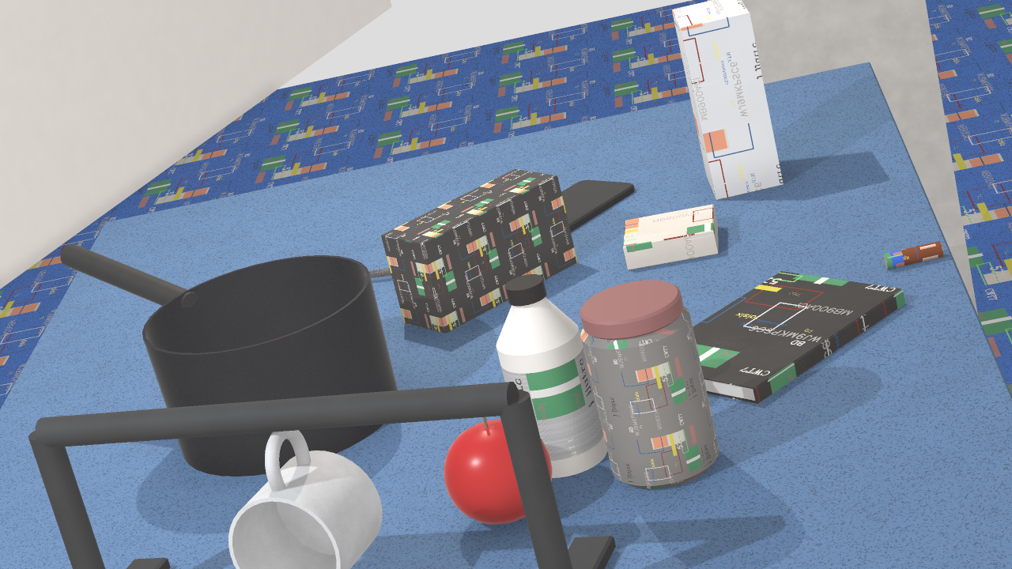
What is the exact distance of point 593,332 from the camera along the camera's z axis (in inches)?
65.79

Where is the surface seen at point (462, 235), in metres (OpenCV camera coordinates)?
(-0.040, -0.045, 2.087)

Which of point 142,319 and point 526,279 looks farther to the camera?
point 142,319

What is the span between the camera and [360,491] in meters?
1.609

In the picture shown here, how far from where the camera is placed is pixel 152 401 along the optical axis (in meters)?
2.102

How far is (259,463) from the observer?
1.889 meters

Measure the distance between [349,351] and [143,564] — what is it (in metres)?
0.256

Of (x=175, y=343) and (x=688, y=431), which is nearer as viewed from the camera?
(x=688, y=431)

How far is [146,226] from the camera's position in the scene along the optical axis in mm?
2604

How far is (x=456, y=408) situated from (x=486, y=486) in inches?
6.61

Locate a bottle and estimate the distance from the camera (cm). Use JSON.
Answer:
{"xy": [552, 376], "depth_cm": 173.0}

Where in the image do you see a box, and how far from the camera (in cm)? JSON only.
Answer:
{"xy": [478, 249], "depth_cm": 210.1}

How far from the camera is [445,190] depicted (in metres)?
2.478

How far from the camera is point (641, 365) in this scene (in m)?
1.661

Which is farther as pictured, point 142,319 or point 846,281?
point 142,319

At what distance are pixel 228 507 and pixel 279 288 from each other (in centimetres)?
26.1

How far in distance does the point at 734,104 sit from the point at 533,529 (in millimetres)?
789

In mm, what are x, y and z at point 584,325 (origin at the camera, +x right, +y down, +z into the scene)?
(58, 30, 1680)

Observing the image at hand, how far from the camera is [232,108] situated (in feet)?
21.121
